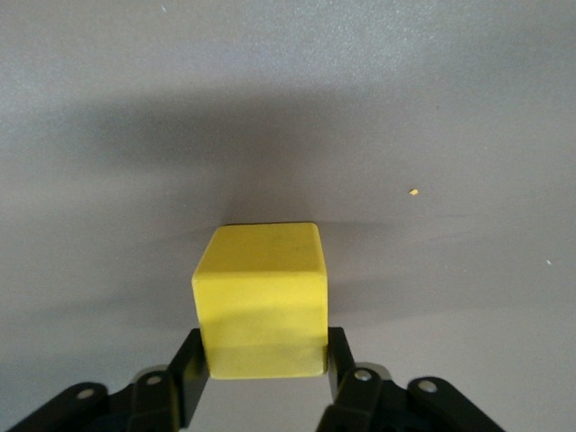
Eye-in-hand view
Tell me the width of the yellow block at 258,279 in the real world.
4.9 cm

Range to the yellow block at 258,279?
12.7 cm

